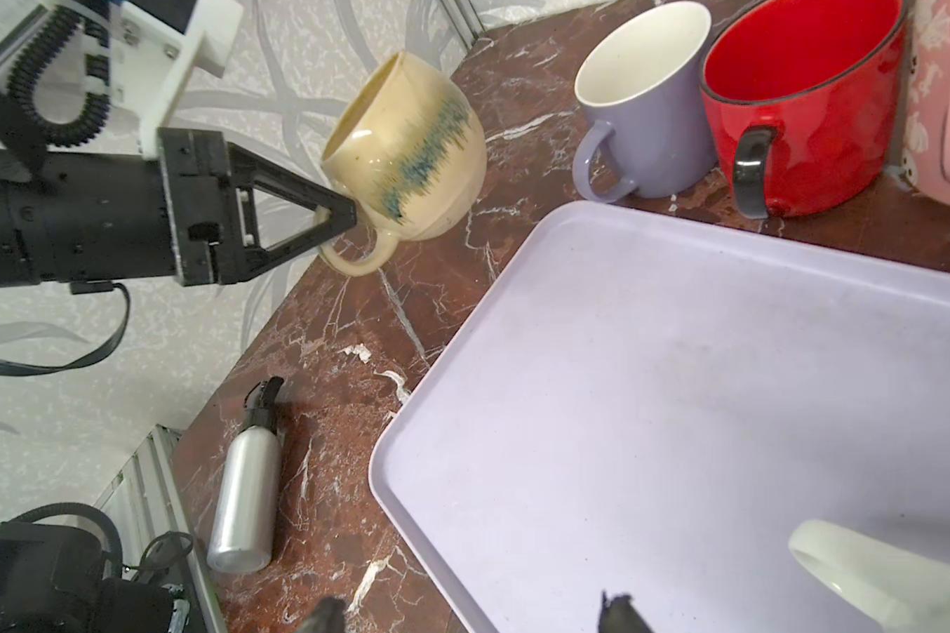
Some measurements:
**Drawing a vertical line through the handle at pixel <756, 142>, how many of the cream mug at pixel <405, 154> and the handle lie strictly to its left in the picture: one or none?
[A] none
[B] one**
B

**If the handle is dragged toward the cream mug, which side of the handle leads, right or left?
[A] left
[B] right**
A

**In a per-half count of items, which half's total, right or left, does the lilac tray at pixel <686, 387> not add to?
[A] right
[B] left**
B

